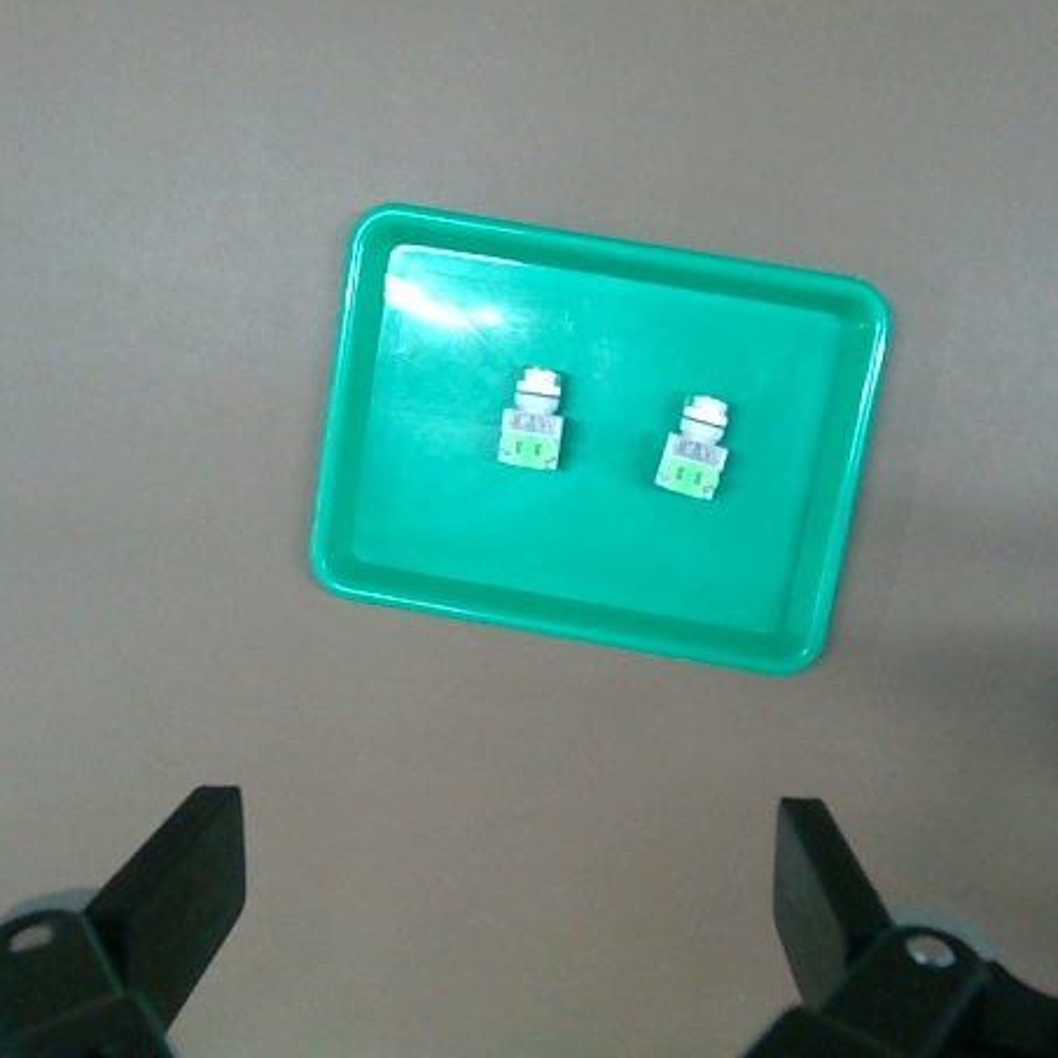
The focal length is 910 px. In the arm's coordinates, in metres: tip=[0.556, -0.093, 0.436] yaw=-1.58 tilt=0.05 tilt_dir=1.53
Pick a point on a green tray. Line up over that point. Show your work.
Green tray: pixel (578, 550)
Going straight down, the gripper lands at: (587, 543)
Error right in the image ≈ -0.007 m
Error up in the image ≈ -0.004 m
Image right, in the arm's axes = (cos(yaw), sin(yaw)) = (cos(-1.58), sin(-1.58)) = (-0.009, -1.000)
Image up, in the arm's axes = (-sin(yaw), cos(yaw)) = (1.000, -0.009)
Move = error right × image right + error up × image up = -0.007 × (-0.009, -1.000) + (-0.004) × (1.000, -0.009) = (-0.004, 0.007) m
New position = tip + move = (0.556, -0.093) + (-0.004, 0.007) = (0.552, -0.086) m
Distance to move = √((-0.004)² + 0.007²) = 0.008 m
Lined up before moving (within 0.02 m)? 0.008 < 0.02, so yes
